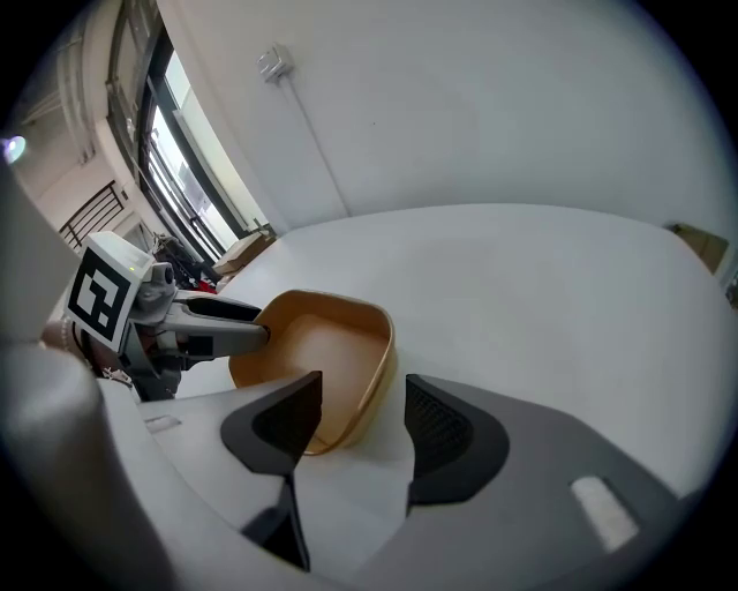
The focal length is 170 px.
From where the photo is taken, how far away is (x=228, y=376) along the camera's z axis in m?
0.222

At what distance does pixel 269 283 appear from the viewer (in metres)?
0.372

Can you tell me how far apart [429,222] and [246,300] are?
428 millimetres

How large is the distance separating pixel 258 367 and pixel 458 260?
0.902ft

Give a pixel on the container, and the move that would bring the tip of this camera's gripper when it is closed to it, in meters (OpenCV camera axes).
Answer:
(306,348), offset (-0.059, 0.007, 0.070)

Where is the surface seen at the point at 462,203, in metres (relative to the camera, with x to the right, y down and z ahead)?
(0.228, -0.211, 0.360)

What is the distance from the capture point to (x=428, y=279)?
20.9cm

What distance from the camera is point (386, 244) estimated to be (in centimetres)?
30.0

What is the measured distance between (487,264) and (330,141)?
461mm

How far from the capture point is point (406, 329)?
175 millimetres

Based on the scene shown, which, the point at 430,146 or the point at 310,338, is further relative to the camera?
the point at 430,146

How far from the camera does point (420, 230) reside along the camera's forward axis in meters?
0.290

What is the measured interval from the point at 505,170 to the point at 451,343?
0.396 meters

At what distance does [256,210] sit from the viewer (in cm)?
110.3

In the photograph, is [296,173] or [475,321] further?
[296,173]

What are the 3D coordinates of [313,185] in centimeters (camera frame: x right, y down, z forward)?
(-16.6, -32.6, 47.1)

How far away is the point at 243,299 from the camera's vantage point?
37.0 centimetres

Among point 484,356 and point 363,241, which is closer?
point 484,356
